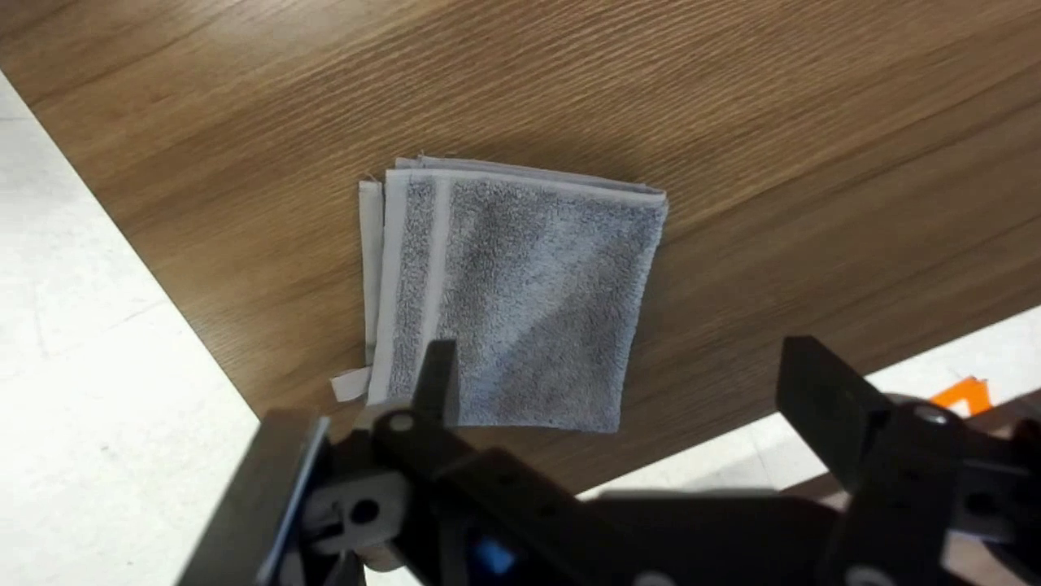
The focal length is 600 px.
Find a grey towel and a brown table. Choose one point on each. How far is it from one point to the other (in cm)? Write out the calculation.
Grey towel: at (520, 302), depth ≈ 39.1 cm
Brown table: at (773, 122), depth ≈ 36.3 cm
Difference across the image ≈ 18.8 cm
Depth difference = 39.1 − 36.3 = 2.8 cm
Distance = √(difference across the image² + depth difference²) = √(18.8² + 2.8²) = 19.0 cm
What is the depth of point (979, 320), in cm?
41.5
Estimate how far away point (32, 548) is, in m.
1.284
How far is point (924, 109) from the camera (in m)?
0.364
